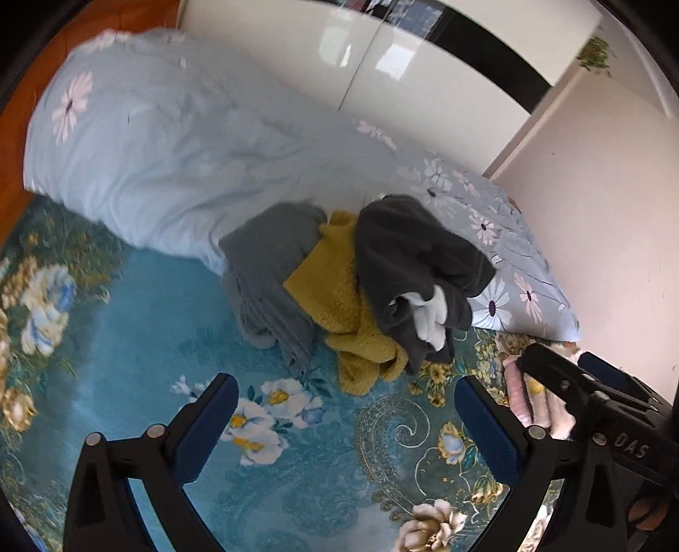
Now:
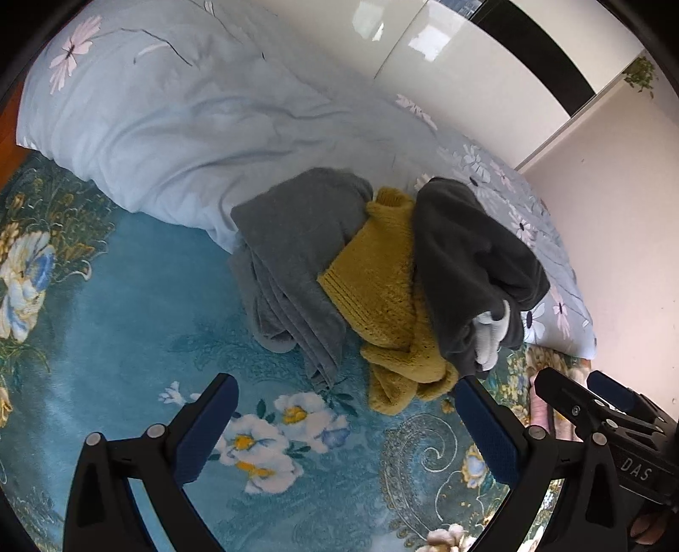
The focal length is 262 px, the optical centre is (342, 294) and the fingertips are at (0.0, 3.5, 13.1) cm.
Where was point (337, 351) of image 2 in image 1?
[306, 341]
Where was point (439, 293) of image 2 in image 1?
[373, 284]
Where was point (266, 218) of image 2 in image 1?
[243, 244]
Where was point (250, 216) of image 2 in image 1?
[232, 244]
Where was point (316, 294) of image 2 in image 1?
[284, 297]
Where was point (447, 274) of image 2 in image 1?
[379, 269]
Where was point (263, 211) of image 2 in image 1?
[241, 239]
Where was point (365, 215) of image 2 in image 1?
[318, 235]
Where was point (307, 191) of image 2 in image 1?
[273, 221]
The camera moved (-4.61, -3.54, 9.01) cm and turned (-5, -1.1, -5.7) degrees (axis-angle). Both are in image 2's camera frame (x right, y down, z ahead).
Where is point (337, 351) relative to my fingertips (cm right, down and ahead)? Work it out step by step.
Match in image 1: (306, 341)
Lens distortion: small
With the camera's turn undone = (306, 341) rotated by (5, 1.1, 5.7) degrees = (308, 314)
Disparity in y = 314 − 351 = -37 px
Pixels from centre = 314 − 294 = 20 px
Depth = (focal length × move down − pixels from centre × move ahead) ÷ disparity = (262 × (-3.54) − 20 × 9.01) ÷ (-37) = (-927.48 − 180.2) ÷ (-37) = -1107.68 ÷ (-37) = 29.9 cm
Right of the camera ≈ -0.6 cm
Down from the camera ≈ 6.7 cm
From the fingertips = (right, down, depth) − fingertips = (-0.6, 6.7, 29.9) − (0.0, 3.5, 13.1) = (-0.6, 3.2, 16.8) cm
Between the fingers? no
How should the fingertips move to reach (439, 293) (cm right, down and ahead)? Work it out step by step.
Match in image 1: (373, 284)
Lens distortion: too large to triangulate
Estimated depth ≈ 24.7 cm
Right of the camera ≈ 9.6 cm
Down from the camera ≈ -0.1 cm
From the fingertips = (right, down, depth) − fingertips = (9.6, -0.1, 24.7) − (0.0, 3.5, 13.1) = (9.6, -3.6, 11.6) cm
Between the fingers? no
